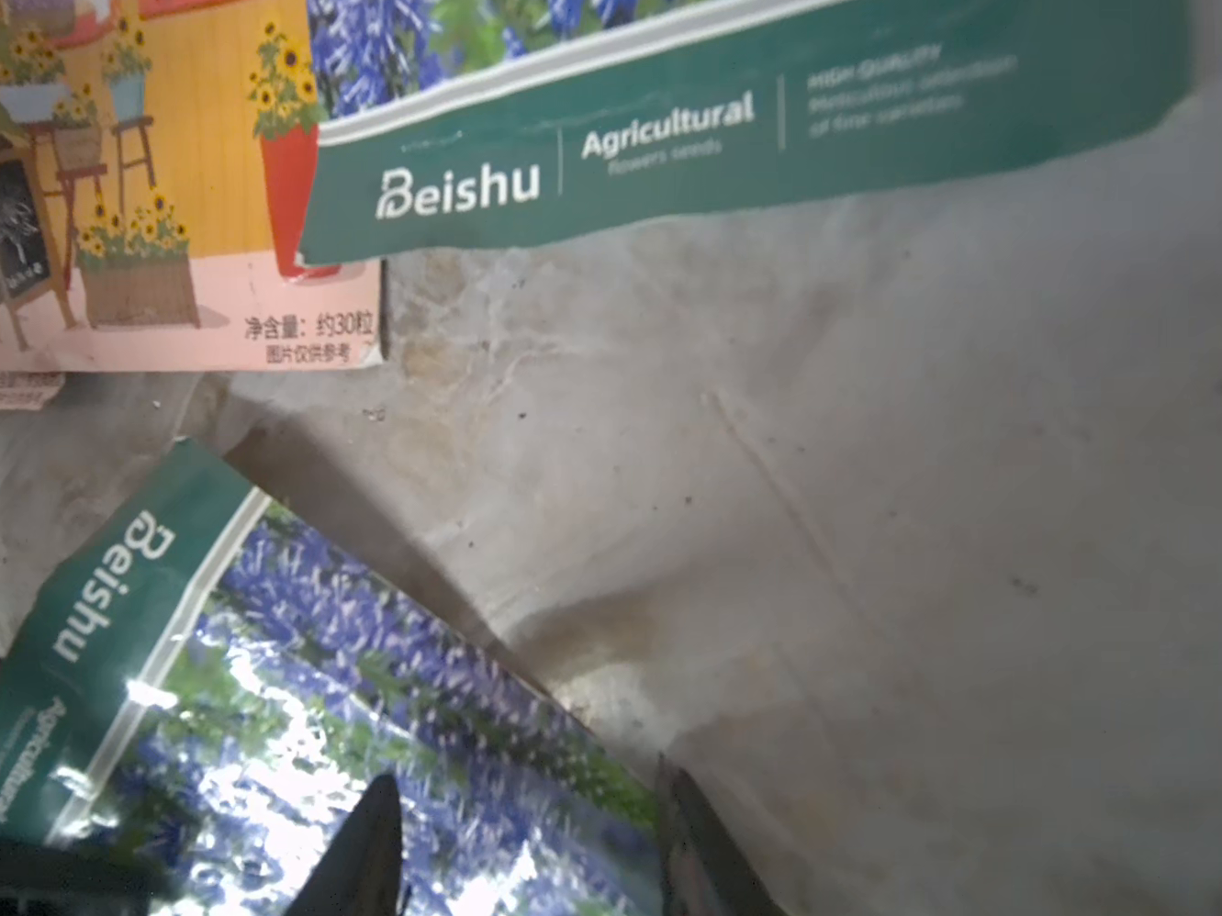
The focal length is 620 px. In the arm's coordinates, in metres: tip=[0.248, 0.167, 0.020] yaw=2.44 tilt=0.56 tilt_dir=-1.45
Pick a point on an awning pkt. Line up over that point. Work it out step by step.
Awning pkt: at (119, 194)
Going straight down, the gripper lands at: (538, 799)
Offset right in the picture ≈ -0.096 m
Offset up in the picture ≈ 0.097 m
Picture right, in the arm's axes = (cos(yaw), sin(yaw)) = (cos(2.44), sin(2.44)) = (-0.764, 0.645)
Picture up, in the arm's axes = (-sin(yaw), cos(yaw)) = (-0.645, -0.764)
Move = offset right × picture right + offset up × picture up = -0.096 × (-0.764, 0.645) + 0.097 × (-0.645, -0.764) = (0.011, -0.136) m
Target = tip + move = (0.248, 0.167) + (0.011, -0.136) = (0.259, 0.031) m
Distance to move = √(0.011² + (-0.136)²) = 0.136 m
Lined up already (within 0.02 m)? 0.136 ≥ 0.02, so no
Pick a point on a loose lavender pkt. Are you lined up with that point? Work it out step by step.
Loose lavender pkt: at (253, 671)
Going straight down, the gripper lands at: (538, 799)
Offset right in the picture ≈ -0.048 m
Offset up in the picture ≈ 0.014 m
Picture right, in the arm's axes = (cos(yaw), sin(yaw)) = (cos(2.44), sin(2.44)) = (-0.764, 0.645)
Picture up, in the arm's axes = (-sin(yaw), cos(yaw)) = (-0.645, -0.764)
Move = offset right × picture right + offset up × picture up = -0.048 × (-0.764, 0.645) + 0.014 × (-0.645, -0.764) = (0.028, -0.042) m
Target = tip + move = (0.248, 0.167) + (0.028, -0.042) = (0.276, 0.125) m
Distance to move = √(0.028² + (-0.042)²) = 0.050 m
Lined up (within 0.02 m)? 0.050 ≥ 0.02, so no
